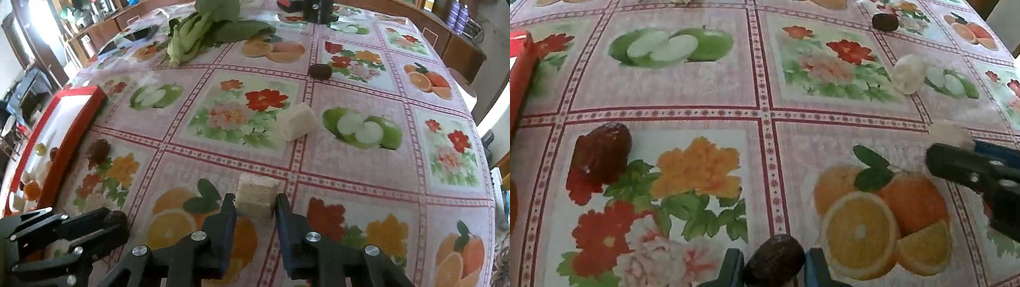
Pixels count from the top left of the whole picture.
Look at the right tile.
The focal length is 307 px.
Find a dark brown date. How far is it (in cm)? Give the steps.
Pixel: (774, 264)
Opposite edges: (757, 248), (790, 281)
Size in pixels = sqrt((790 - 757)^2 + (281 - 248)^2) = 47 px
Actual size ≈ 1.9 cm
Distance = focal length * actual size / size in pixels = 307 * 1.9 / 47 = 12.4 cm
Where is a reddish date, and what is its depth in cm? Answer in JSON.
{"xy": [600, 152], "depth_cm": 12.4}
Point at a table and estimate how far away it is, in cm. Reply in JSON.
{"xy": [757, 104], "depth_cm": 17.5}
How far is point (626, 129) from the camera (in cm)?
13.6
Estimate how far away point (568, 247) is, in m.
0.113
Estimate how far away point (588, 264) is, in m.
0.113
